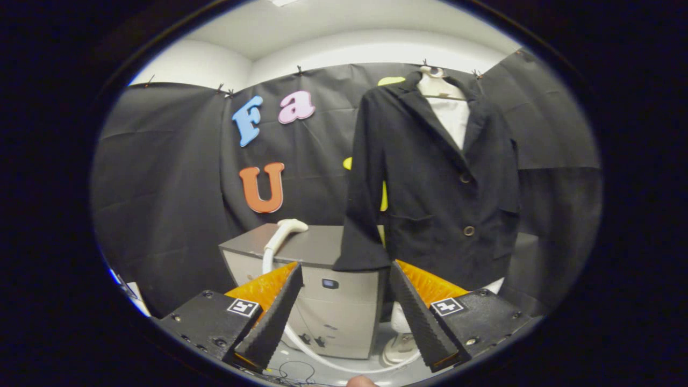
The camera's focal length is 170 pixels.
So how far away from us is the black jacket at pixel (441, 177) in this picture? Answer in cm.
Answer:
31.6
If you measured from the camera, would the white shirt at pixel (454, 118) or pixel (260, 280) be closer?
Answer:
pixel (260, 280)
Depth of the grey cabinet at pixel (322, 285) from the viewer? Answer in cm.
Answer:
37.6
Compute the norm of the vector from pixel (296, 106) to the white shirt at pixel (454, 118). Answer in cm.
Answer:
80.3
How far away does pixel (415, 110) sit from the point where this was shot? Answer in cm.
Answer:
31.5
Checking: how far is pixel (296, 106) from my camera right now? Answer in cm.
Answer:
80.0
